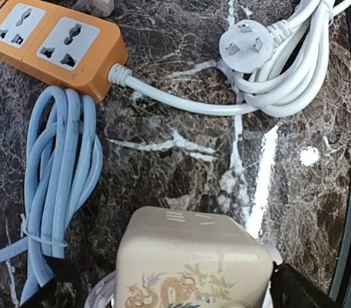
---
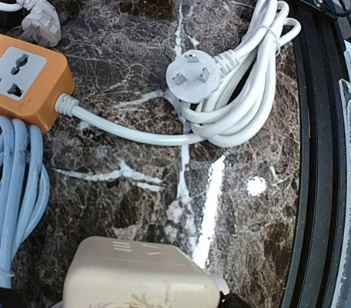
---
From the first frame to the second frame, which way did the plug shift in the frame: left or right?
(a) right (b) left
b

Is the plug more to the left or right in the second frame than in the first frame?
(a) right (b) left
b

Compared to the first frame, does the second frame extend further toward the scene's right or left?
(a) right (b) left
a

